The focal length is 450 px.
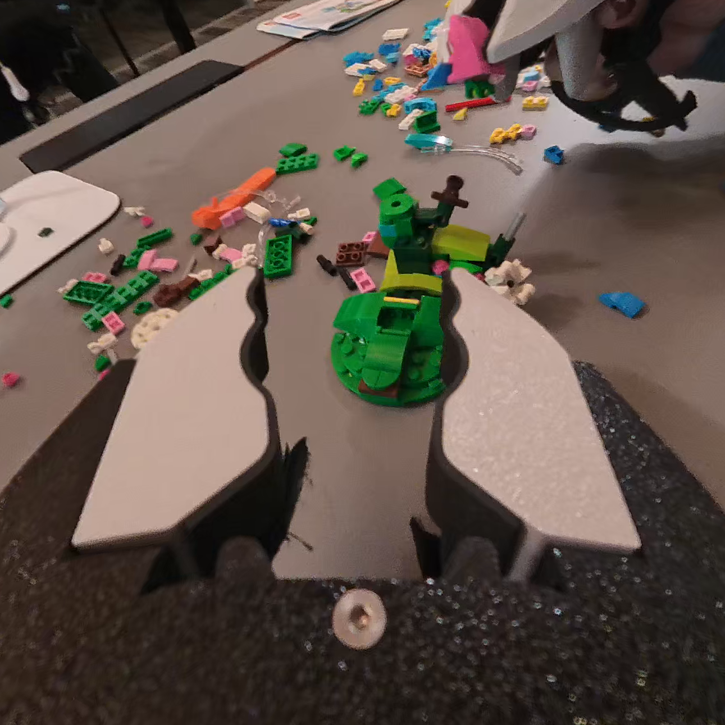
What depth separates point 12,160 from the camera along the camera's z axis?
1.514 ft

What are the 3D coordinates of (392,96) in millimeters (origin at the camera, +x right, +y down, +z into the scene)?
(24, -222, 348)

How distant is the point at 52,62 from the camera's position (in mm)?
1268

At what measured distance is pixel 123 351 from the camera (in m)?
0.24

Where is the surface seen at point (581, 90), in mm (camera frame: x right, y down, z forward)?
(96, -121, 186)

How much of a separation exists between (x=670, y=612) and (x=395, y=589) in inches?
1.31

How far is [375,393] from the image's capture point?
184 millimetres

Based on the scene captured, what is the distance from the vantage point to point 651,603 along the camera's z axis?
2.36 inches

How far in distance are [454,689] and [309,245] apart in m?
0.24

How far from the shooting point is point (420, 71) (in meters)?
0.36

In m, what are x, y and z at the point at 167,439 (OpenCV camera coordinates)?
(-0.032, 0.012, 0.076)

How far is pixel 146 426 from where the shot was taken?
0.08 m

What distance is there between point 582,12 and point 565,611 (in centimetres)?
19.1

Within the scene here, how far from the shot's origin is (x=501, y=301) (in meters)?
0.11

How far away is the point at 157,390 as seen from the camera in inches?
3.32
